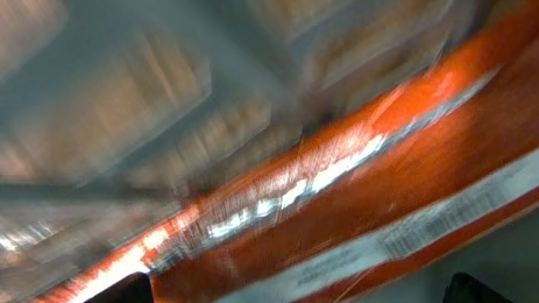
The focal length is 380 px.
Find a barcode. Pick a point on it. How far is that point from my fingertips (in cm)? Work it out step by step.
Where the fingertips would meet: at (291, 295), depth ≈ 9.5 cm
Barcode: at (425, 226), depth ≈ 8.3 cm
Forward = object depth − fingertip depth = 8.3 − 9.5 = -1.2 cm
Right of the fingertips ≈ 3.0 cm
Down from the fingertips ≈ -1.9 cm
Distance = √(forward² + right² + down²) = √((-1.2)² + 3.0² + (-1.9)²) = 3.7 cm
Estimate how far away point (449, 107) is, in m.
0.075
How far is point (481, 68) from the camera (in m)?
0.074
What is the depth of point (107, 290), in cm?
8.4
